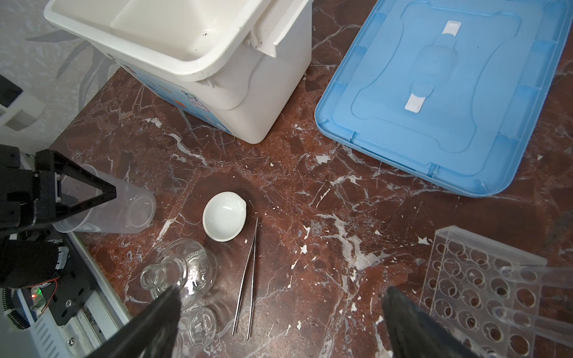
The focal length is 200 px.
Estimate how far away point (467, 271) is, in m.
0.22
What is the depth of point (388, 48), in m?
0.33
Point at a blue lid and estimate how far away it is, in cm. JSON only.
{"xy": [434, 96], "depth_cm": 28.5}
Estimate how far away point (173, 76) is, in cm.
17.6
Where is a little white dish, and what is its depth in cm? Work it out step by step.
Position in the image: (225, 208)
Endpoints: (202, 216), (246, 216)
Apparent span = 246 - 202 = 44 px
Actual span ≈ 6.4 cm
Depth = focal length · actual span / apparent span = 200 · 6.4 / 44 = 29.1 cm
